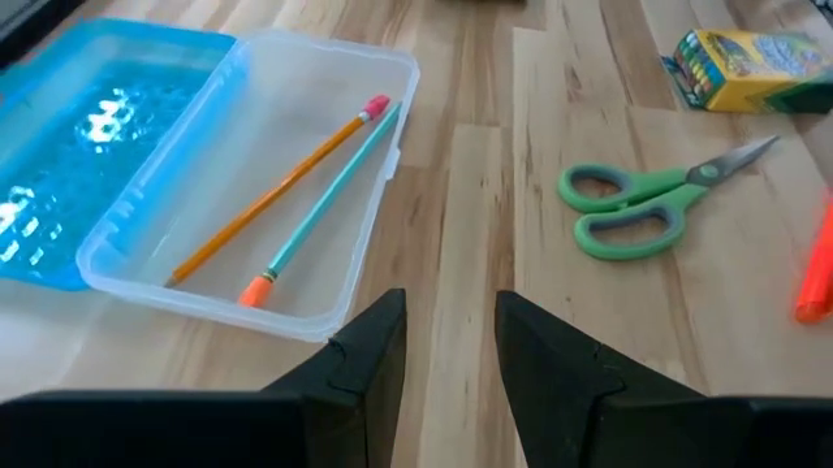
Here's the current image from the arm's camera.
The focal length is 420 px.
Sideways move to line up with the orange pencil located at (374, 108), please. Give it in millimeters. left 44 millimeters
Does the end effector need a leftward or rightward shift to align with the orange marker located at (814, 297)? right
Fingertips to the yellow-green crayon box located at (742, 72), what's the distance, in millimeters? approximately 350 millimeters
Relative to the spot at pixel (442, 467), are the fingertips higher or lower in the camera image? higher
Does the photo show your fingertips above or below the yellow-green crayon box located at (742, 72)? below
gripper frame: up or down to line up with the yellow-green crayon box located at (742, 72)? up
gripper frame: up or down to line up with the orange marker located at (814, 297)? down
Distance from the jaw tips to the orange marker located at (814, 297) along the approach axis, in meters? approximately 0.114 meters
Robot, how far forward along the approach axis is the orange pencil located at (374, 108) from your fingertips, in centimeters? approximately 22.5 centimeters
